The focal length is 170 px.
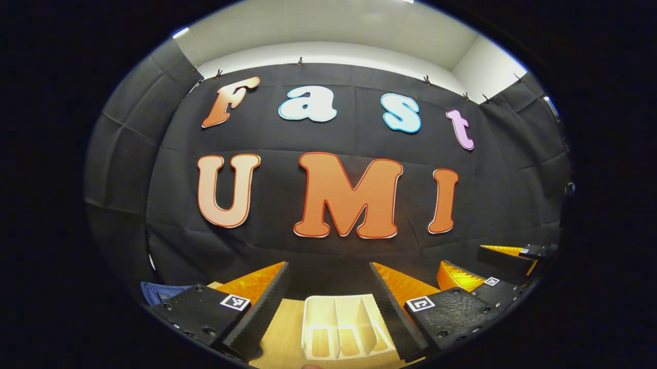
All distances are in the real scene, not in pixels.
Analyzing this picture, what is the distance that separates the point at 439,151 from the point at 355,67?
0.613 m

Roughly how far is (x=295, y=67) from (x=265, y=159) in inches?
22.63

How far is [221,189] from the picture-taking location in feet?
1.745

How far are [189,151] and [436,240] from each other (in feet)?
3.810

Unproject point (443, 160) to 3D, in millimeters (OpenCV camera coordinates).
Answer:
(492, -136, 568)

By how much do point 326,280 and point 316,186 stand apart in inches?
15.68

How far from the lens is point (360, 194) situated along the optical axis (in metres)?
0.538

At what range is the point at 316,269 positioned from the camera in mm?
529

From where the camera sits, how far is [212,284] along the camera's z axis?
0.512m

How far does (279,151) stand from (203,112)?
53.9 cm

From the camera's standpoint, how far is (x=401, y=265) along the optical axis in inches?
21.12

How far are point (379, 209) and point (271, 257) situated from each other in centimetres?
43.3

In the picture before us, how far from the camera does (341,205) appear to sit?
0.534 meters

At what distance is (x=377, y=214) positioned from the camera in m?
0.535

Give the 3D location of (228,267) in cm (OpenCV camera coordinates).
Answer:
(-42.3, 38.1, 52.4)

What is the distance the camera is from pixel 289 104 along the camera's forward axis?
0.569m

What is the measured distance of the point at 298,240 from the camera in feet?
1.738

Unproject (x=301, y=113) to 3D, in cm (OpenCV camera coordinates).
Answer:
(-10.4, -33.2, 56.6)
